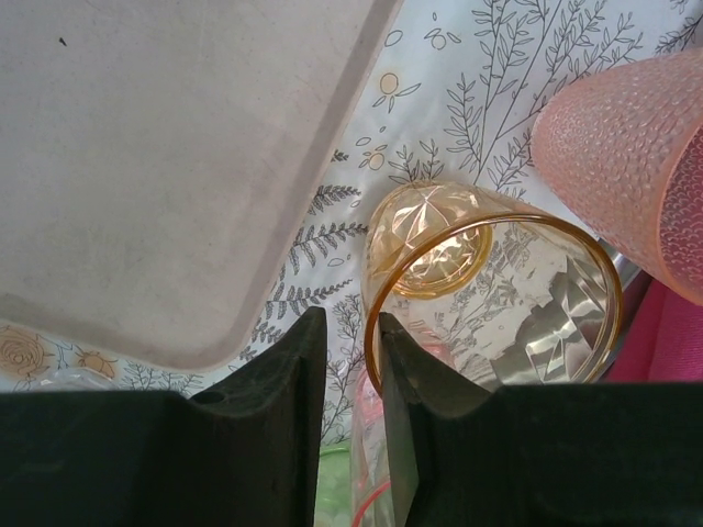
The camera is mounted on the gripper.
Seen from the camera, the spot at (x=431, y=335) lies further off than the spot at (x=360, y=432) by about 1.4 inches.
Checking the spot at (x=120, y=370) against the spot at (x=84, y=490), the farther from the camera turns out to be the spot at (x=120, y=370).
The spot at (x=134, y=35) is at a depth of 6.6 inches.
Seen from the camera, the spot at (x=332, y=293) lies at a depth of 8.9 inches.
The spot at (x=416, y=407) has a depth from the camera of 2.6 inches.
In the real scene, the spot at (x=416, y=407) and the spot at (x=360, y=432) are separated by 6.1 inches, point to point.
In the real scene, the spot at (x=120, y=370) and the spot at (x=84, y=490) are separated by 9.3 inches, point to point.
